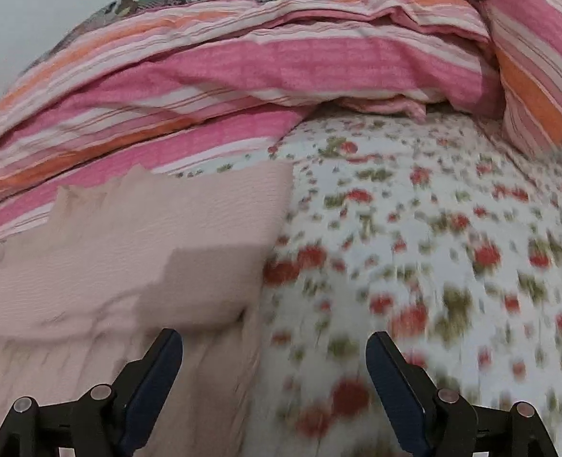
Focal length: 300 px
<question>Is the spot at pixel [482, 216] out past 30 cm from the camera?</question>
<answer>no</answer>
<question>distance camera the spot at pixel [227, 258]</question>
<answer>16.2 cm</answer>
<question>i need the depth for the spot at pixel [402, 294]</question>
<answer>14.1 cm</answer>
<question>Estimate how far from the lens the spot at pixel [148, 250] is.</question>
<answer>17.4 cm</answer>
